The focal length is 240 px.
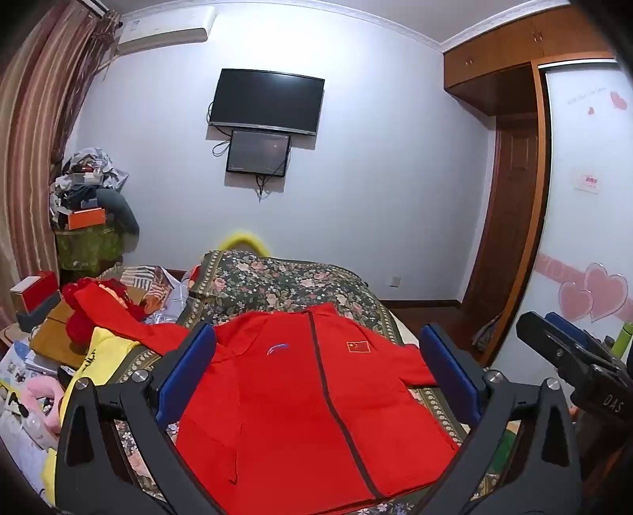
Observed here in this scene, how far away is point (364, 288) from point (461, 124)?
6.120 ft

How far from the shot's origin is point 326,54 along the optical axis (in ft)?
4.399

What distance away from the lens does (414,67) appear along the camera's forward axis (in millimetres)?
1472

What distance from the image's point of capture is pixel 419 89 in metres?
1.543

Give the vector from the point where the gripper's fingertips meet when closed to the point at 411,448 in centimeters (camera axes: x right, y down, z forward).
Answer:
(14.6, 26.4, 13.7)

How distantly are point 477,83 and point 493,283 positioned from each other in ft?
5.611

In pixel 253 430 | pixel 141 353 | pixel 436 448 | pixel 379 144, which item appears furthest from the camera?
pixel 379 144

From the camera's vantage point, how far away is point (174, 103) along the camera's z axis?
1.253 meters

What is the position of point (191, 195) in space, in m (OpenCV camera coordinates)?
(-0.879, -0.412, 1.498)

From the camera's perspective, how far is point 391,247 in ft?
6.299

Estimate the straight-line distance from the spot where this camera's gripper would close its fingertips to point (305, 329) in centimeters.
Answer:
53.7

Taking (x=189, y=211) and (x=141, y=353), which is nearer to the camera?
(x=141, y=353)

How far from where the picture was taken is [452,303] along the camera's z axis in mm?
2215

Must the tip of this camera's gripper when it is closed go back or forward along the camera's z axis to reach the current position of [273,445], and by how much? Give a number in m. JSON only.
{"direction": "forward", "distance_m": 0.161}

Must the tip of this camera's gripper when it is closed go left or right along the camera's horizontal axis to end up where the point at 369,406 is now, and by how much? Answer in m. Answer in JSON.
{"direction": "right", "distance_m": 0.101}

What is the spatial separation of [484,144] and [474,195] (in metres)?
0.552

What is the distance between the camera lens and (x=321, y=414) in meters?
0.375

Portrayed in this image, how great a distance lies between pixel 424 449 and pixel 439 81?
2422 millimetres

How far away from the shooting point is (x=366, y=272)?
1942 mm

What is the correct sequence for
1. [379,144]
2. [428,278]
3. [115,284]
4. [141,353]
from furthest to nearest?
[428,278] > [379,144] > [115,284] > [141,353]

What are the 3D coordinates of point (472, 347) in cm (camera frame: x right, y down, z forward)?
(120.5, 71.7, 151.9)

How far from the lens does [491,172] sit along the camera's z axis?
1.813 m

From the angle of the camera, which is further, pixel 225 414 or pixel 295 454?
pixel 225 414

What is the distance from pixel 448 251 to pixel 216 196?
202.7 cm

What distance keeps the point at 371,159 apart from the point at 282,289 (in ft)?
4.122

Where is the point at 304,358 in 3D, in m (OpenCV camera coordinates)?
(-0.031, 0.243, 0.536)

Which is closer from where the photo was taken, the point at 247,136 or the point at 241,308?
the point at 241,308
